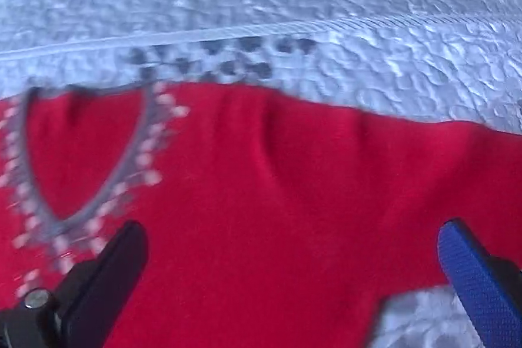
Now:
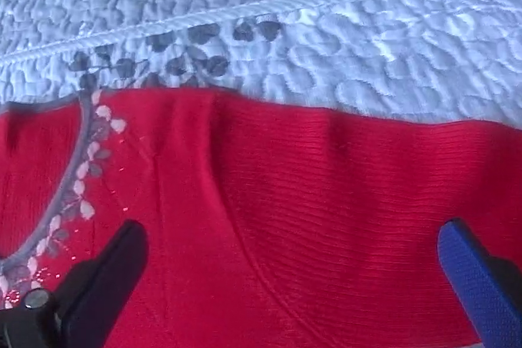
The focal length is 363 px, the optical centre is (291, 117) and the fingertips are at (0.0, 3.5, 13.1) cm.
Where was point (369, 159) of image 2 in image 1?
[383, 145]
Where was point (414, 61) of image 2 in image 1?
[416, 77]
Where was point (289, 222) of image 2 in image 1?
[326, 188]
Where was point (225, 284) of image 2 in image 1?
[275, 233]
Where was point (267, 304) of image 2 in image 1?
[309, 248]
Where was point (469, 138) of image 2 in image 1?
[457, 134]
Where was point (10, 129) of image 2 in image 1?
[71, 109]
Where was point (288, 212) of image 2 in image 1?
[325, 181]
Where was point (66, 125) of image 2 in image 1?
[128, 108]
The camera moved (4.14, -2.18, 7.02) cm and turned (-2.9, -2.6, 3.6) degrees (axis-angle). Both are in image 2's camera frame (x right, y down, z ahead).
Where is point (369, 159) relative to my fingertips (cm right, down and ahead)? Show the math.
Same point in image 1: (383, 145)
Lens distortion: small
Corrected for the turn = (383, 145) rotated by (2.9, 2.6, -3.6) degrees = (402, 120)
Disparity in y = 120 − 159 = -39 px
Pixels from centre = 120 − 117 = 3 px
Depth = (focal length × move down − pixels from centre × move ahead) / disparity = (363 × (-2.18) − 3 × 7.02) / (-39) = (-791.34 − 21.06) / (-39) = -812.4 / (-39) = 20.8 cm
Right of the camera = (x − centre x) × depth / focal length = (369 − 291) × 20.8 / 363 = 4.5 cm
Down from the camera = (y − centre y) × depth / focal length = (159 − 117) × 20.8 / 363 = 2.4 cm
Offset = (right, down, depth) − fingertips = (4.5, 2.4, 20.8) − (0.0, 3.5, 13.1) = (4.5, -1.1, 7.7) cm
Would the fingertips close on that exact spot? no
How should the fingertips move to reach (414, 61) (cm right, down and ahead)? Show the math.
Same point in image 1: (416, 77)
Lens distortion: too large to triangulate
Estimated depth ≈ 24.6 cm
Right of the camera ≈ 8.7 cm
Down from the camera ≈ -4.0 cm
Offset = (right, down, depth) − fingertips = (8.7, -4.0, 24.6) − (0.0, 3.5, 13.1) = (8.7, -7.5, 11.5) cm
Would the fingertips close on that exact spot? no
